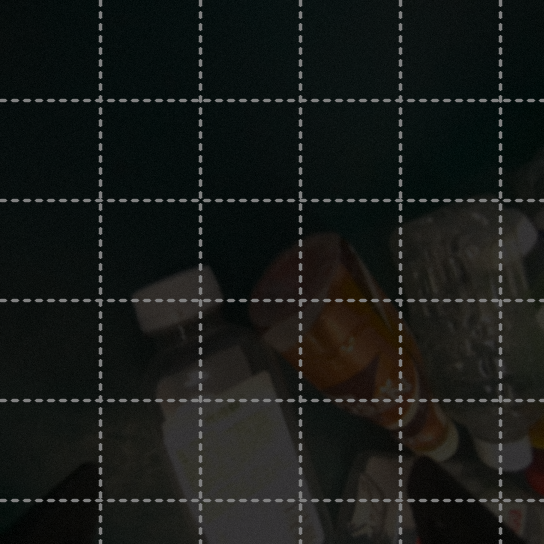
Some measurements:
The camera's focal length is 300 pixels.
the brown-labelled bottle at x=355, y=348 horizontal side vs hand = right
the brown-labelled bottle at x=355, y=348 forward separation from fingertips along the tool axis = 0.051 m
